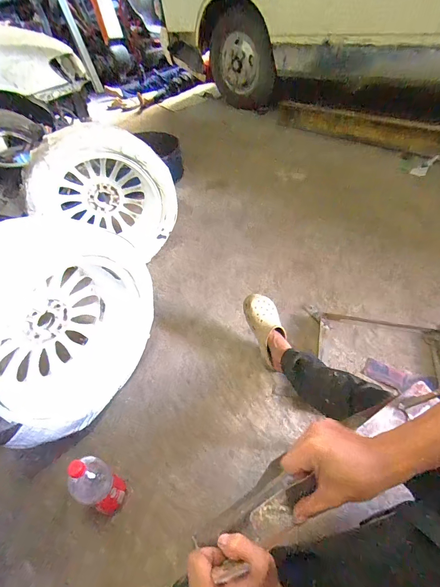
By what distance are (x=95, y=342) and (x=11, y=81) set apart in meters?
1.893

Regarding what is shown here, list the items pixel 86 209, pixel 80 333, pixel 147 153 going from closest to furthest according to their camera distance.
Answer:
pixel 80 333, pixel 147 153, pixel 86 209

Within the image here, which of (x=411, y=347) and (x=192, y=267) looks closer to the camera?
(x=411, y=347)

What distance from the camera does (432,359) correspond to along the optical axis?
3.396 feet

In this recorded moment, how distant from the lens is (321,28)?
1.985 m

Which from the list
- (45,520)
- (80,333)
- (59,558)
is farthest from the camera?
(80,333)

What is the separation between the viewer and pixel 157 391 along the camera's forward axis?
3.481 feet

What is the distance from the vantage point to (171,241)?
1661mm

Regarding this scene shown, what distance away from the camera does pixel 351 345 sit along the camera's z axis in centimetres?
115.5

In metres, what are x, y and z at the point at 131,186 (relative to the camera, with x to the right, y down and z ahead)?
(-0.427, -0.517, 1.527)

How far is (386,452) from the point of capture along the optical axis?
1.020ft

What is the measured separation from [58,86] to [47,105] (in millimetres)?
164

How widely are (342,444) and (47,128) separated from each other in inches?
89.65

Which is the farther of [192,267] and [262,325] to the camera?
[192,267]

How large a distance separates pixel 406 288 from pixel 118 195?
134.9cm

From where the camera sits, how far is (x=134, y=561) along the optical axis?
74.5 centimetres

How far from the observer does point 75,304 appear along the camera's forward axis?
1033mm

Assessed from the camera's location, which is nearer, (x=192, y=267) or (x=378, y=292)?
(x=378, y=292)

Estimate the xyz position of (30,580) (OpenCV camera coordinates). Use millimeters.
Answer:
(-458, 693, 762)

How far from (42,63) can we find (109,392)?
2.175m

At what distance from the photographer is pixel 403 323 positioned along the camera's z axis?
120.0 cm

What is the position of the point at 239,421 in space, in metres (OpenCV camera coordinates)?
(0.061, 0.391, 0.964)

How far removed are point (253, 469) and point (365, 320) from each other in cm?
66.4
